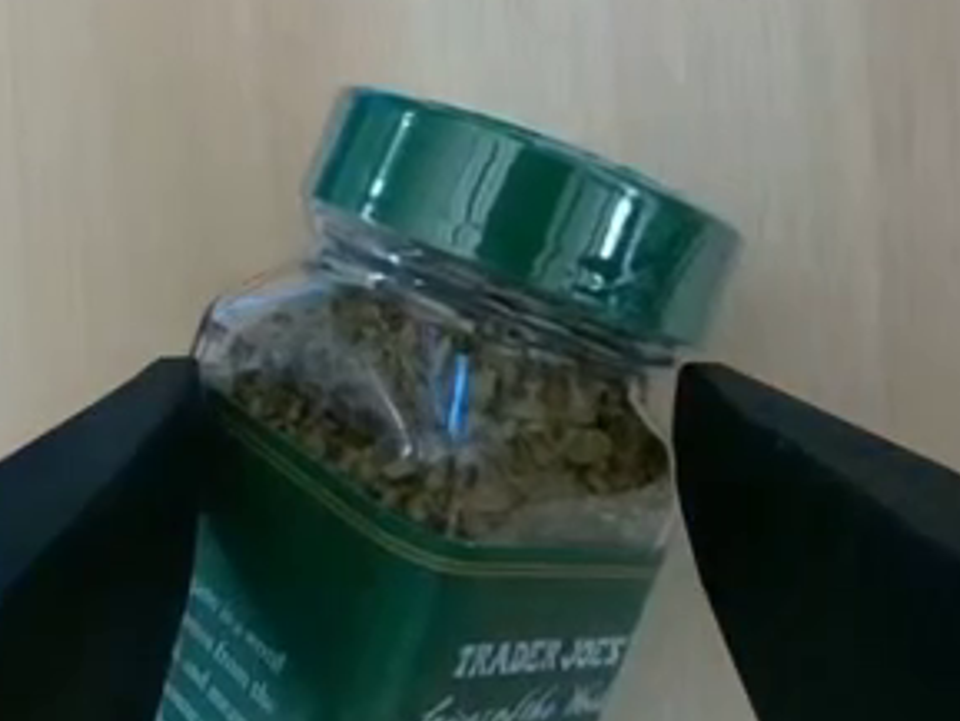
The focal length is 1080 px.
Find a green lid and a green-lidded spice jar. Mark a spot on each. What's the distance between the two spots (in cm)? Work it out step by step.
Green lid: at (556, 217), depth ≈ 8.6 cm
Green-lidded spice jar: at (443, 490), depth ≈ 8.5 cm
Gap in the image plane ≈ 2.3 cm
Depth gap = 8.6 - 8.5 = 0.1 cm
Straight-line distance = √(gap in the image plane² + depth gap²) = √(2.3² + 0.1²) = 2.3 cm
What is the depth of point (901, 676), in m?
0.069
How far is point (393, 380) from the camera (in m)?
0.089
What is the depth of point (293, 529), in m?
0.089
